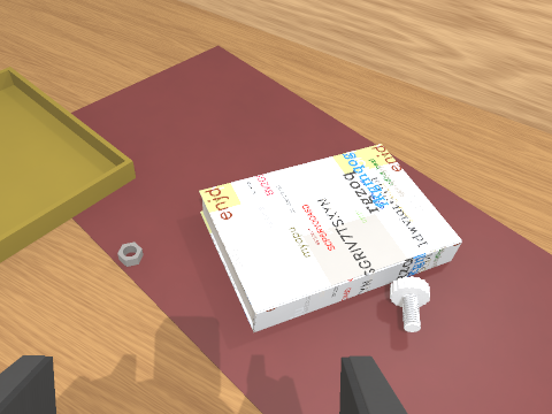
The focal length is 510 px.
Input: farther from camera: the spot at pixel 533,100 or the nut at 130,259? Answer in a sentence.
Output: Of the two, the spot at pixel 533,100 and the nut at 130,259, the farther is the spot at pixel 533,100.
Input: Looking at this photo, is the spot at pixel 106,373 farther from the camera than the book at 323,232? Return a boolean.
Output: false
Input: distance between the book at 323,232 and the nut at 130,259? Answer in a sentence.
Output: A string stretched from the book at 323,232 to the nut at 130,259 would measure 150mm.
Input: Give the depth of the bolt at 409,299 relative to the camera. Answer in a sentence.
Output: Relative to the camera, the bolt at 409,299 sits at a depth of 368mm.
